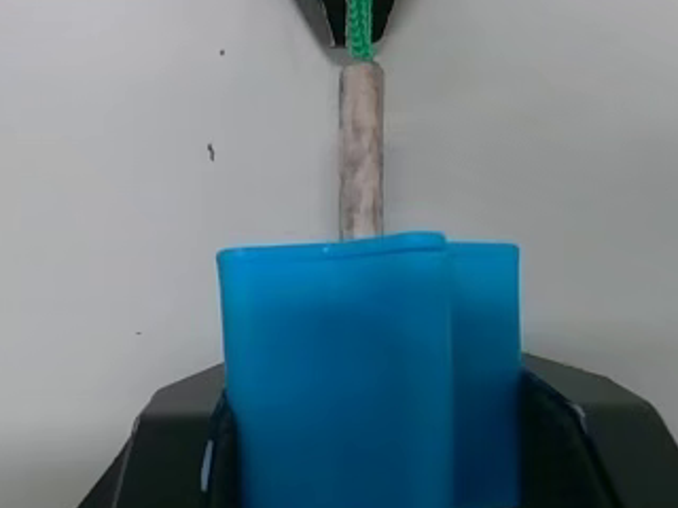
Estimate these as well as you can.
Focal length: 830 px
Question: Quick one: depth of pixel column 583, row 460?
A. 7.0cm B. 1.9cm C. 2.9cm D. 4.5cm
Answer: A

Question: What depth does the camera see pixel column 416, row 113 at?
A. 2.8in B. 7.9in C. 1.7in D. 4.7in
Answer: D

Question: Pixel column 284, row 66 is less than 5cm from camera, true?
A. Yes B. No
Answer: B

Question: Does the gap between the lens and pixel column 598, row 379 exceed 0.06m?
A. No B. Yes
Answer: B

